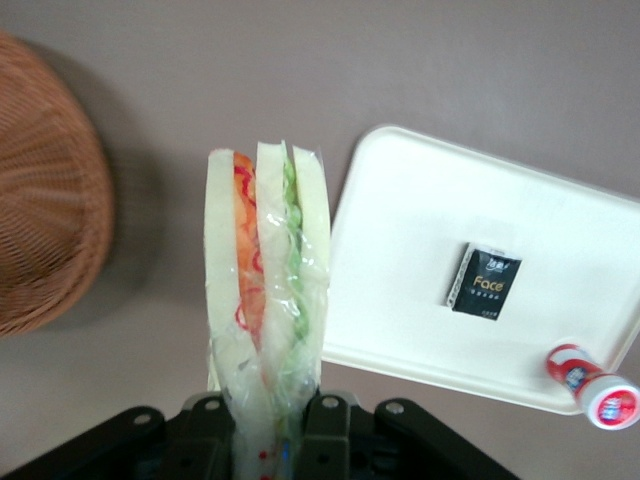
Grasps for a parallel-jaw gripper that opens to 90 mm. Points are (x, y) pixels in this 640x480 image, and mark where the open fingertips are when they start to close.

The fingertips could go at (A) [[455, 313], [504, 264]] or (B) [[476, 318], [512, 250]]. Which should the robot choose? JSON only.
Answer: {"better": "B", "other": "finger_hits_object"}

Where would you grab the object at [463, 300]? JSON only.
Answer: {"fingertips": [[450, 273], [513, 291]]}

